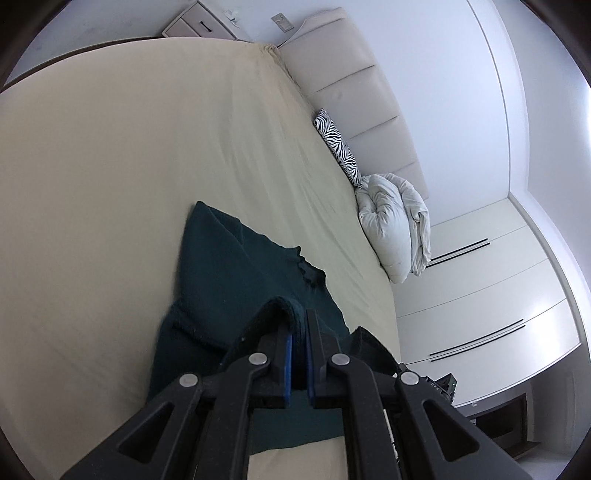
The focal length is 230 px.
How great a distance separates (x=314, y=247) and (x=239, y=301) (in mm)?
300

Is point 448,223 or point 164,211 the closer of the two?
point 164,211

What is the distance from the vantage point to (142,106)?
0.630 ft

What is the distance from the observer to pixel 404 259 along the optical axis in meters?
1.333

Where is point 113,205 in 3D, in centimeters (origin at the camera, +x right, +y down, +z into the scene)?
(-16.2, -4.1, 14.9)

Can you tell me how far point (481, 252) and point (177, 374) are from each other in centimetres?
263.2

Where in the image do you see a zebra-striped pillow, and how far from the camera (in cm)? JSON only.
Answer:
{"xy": [338, 147], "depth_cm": 130.9}

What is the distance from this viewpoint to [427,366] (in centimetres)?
161.0

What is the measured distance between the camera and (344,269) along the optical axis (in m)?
0.684

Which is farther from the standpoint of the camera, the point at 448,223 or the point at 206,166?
the point at 448,223

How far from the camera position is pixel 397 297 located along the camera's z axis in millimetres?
2174

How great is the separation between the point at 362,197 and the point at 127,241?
1431 mm

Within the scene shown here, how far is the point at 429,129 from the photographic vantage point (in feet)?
5.016

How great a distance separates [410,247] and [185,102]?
1384 mm

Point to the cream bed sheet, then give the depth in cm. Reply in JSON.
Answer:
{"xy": [110, 166], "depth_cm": 15.0}

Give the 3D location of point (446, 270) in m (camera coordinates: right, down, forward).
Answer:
(1.550, 0.191, 1.994)

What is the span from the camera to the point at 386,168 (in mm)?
1657

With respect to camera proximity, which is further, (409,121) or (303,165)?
(409,121)

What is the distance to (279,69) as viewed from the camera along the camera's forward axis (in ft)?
3.345

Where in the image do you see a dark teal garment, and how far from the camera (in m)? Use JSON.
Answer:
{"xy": [236, 280], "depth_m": 0.265}

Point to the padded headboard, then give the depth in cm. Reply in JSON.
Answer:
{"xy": [351, 81], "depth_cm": 121.6}
